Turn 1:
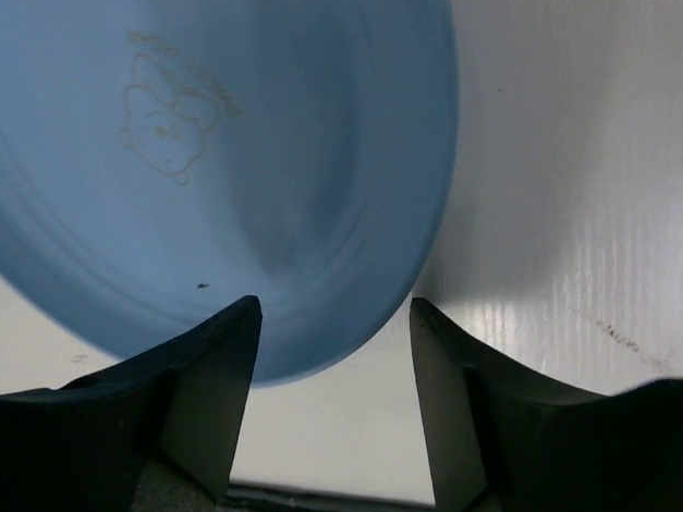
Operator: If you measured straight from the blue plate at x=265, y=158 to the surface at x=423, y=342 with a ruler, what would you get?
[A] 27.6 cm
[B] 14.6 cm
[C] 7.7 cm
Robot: [C] 7.7 cm
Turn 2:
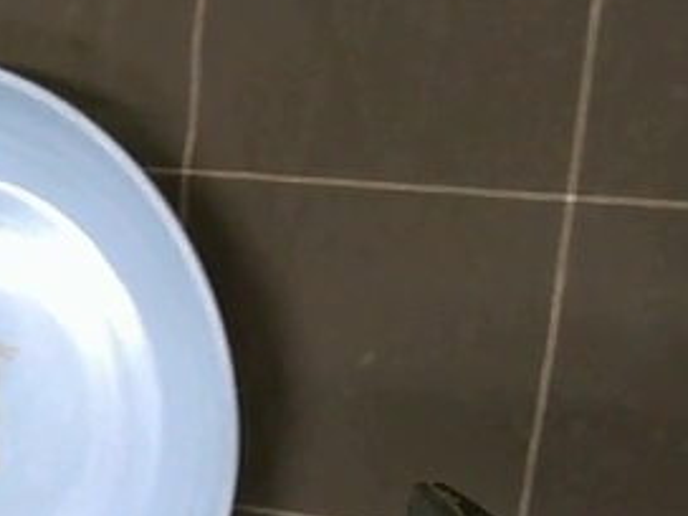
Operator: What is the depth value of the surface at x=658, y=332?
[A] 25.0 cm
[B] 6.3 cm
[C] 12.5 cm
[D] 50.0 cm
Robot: [A] 25.0 cm
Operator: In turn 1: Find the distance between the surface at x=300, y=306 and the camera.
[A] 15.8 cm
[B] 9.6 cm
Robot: [A] 15.8 cm
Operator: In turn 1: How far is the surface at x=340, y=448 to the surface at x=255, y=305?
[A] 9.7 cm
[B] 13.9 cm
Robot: [A] 9.7 cm
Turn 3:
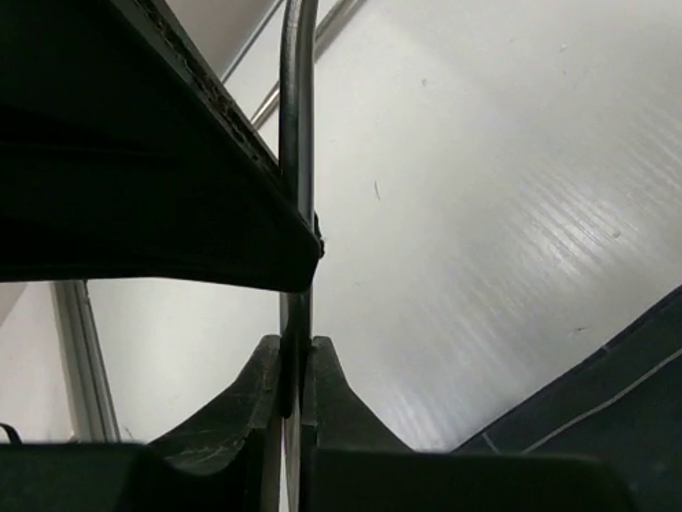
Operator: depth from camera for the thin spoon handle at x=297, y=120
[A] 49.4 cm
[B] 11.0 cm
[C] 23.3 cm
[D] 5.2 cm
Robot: [B] 11.0 cm
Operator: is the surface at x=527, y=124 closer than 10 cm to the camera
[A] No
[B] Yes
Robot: [A] No
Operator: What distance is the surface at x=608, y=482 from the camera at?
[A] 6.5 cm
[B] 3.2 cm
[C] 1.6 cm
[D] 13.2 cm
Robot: [B] 3.2 cm
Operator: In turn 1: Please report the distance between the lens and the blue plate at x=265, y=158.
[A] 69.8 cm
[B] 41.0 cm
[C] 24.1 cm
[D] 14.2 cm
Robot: [D] 14.2 cm
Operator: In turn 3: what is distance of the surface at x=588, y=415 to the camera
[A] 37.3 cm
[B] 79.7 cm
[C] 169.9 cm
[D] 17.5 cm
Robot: [D] 17.5 cm
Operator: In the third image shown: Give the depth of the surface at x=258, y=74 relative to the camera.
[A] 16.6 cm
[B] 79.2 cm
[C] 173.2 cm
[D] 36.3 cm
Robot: [D] 36.3 cm
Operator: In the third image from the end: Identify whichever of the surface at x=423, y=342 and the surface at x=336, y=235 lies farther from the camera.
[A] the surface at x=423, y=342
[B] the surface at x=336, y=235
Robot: [B] the surface at x=336, y=235
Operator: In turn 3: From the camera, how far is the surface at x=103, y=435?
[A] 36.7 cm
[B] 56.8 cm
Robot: [A] 36.7 cm
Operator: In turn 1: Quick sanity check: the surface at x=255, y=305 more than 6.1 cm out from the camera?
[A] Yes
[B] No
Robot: [A] Yes
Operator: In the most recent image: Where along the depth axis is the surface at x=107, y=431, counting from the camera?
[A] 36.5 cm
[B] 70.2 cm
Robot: [A] 36.5 cm
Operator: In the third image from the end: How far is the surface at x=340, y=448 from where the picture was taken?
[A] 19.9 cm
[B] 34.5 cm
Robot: [A] 19.9 cm
